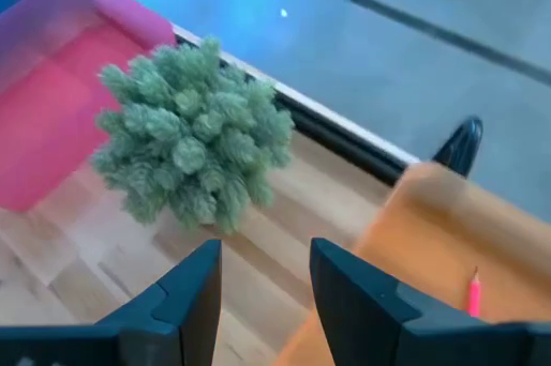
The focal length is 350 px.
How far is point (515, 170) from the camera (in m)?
1.250
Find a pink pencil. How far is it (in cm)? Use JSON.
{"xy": [474, 287], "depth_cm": 28.5}
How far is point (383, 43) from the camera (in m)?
1.576
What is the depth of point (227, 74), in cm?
26.8
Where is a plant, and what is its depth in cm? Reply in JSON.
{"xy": [198, 130], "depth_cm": 22.4}
